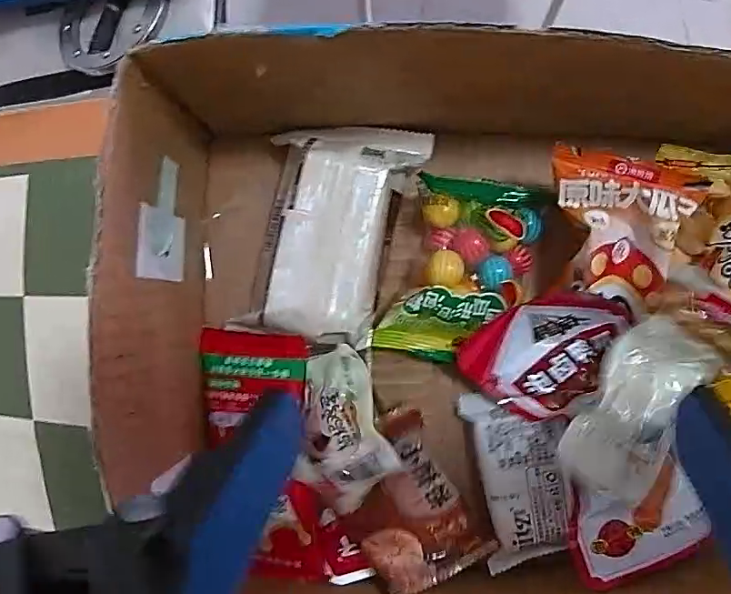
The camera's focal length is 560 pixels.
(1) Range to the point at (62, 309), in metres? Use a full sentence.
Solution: The distance from the camera to the point at (62, 309) is 0.303m.
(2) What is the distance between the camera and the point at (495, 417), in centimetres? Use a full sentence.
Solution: The point at (495, 417) is at a depth of 26.9cm.
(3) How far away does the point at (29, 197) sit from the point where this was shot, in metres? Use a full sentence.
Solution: Measured from the camera, the point at (29, 197) is 0.303m away.
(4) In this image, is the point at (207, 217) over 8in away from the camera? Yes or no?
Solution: Yes.
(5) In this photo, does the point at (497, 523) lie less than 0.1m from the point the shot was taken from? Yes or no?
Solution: No.
